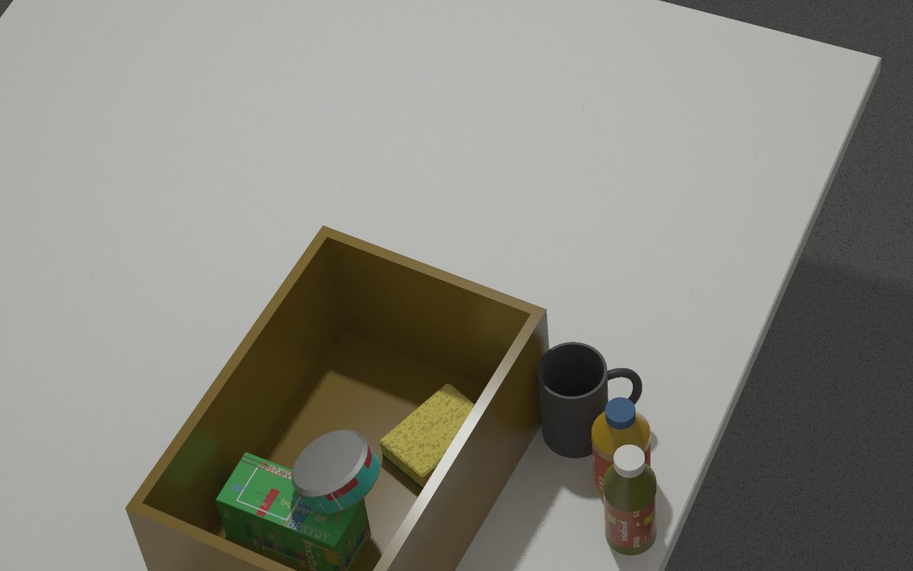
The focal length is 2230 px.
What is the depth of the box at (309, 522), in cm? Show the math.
Real span ~ 15.3 cm
Edge pixels: (222, 488), (363, 544)
Span in the image = sqrt((363 - 222)**2 + (544 - 488)**2) = 152 px
Depth = focal length * real span / span in the image = 2230 * 15.3 / 152 = 224.5 cm
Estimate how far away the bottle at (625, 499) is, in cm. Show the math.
Real span ~ 5.2 cm
Edge pixels: (603, 500), (656, 499)
Span in the image = sqrt((656 - 603)**2 + (500 - 499)**2) = 53 px
Depth = focal length * real span / span in the image = 2230 * 5.2 / 53 = 218.8 cm
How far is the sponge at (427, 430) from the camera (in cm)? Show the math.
Real span ~ 10.7 cm
Edge pixels: (397, 469), (459, 391)
Span in the image = sqrt((459 - 397)**2 + (469 - 391)**2) = 100 px
Depth = focal length * real span / span in the image = 2230 * 10.7 / 100 = 238.6 cm
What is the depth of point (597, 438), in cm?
222.9
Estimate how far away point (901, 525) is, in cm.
297.8
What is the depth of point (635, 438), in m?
2.218
